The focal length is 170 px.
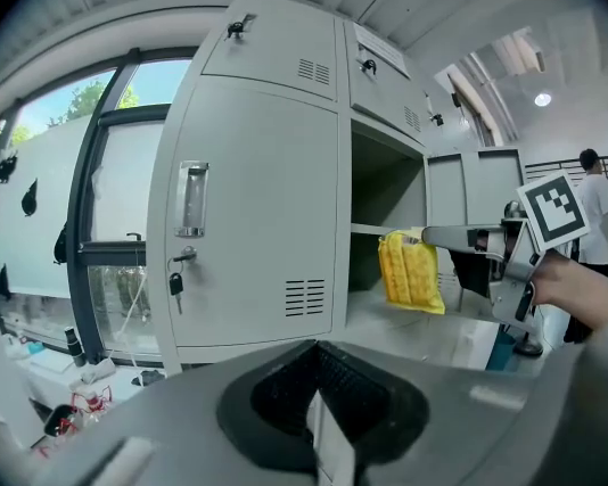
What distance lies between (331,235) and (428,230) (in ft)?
0.483

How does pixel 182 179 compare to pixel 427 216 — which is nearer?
pixel 182 179

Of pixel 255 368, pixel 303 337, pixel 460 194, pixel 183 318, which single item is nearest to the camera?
pixel 255 368

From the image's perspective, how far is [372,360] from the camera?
0.234 ft

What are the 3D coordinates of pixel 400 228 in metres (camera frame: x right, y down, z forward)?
(0.295, -0.049, 0.484)

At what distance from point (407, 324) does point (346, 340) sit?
181 millimetres

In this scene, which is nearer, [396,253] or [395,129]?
[396,253]

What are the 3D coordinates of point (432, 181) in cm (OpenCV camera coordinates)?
(33.3, -16.8, 37.6)

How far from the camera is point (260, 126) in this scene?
0.798ft

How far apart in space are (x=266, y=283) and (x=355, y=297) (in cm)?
36.4

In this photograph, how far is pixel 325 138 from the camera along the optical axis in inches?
11.04

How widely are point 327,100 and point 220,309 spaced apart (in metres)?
0.410

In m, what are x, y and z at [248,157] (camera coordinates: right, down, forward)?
(-0.082, -0.127, 0.239)

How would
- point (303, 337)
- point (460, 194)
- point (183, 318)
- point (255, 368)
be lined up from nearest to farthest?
point (255, 368), point (183, 318), point (303, 337), point (460, 194)

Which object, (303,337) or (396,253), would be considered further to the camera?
(303,337)

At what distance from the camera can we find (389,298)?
24.0 centimetres

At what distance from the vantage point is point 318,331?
0.275 m

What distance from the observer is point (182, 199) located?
20.9 centimetres

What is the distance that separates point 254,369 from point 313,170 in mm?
276

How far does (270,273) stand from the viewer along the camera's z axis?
25.0cm

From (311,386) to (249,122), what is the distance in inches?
13.01

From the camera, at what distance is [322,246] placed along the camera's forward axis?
27.9 centimetres

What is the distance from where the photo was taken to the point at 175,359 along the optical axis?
19.6cm
